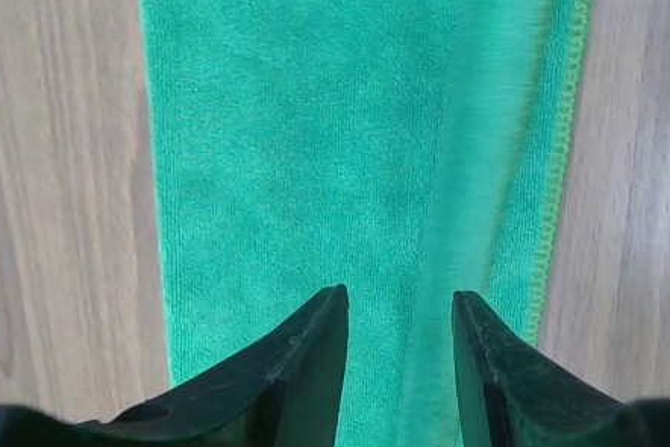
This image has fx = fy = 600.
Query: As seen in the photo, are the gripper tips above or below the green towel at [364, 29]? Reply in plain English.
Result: In the photo, the gripper tips are below the green towel at [364, 29].
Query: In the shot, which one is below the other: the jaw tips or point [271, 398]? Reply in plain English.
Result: In the shot, point [271, 398] is below the jaw tips.
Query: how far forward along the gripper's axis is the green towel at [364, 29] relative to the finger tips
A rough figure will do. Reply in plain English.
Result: Roughly 4 inches ahead of the tips.
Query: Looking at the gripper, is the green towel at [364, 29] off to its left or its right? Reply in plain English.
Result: Confirmed: left.
